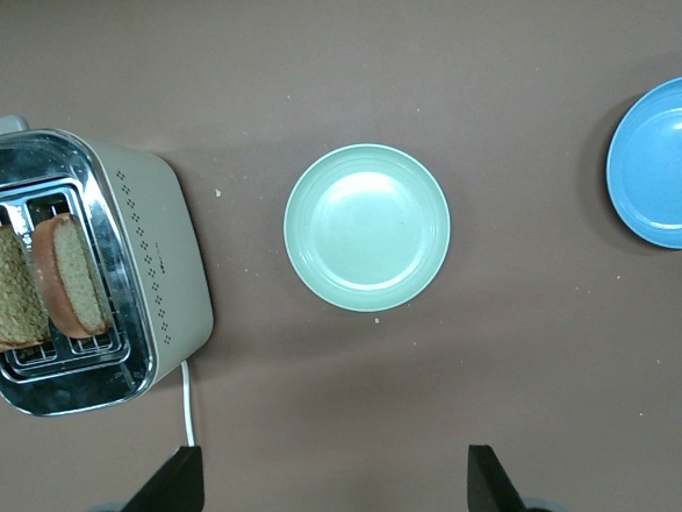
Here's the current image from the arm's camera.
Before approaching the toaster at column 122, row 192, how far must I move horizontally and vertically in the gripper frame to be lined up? 20.9 centimetres to the left / 12.3 centimetres up
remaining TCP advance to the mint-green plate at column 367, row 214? 39.9 centimetres
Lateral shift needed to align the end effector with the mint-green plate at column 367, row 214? 1.3 centimetres to the right
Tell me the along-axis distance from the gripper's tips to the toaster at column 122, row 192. 25.2 centimetres
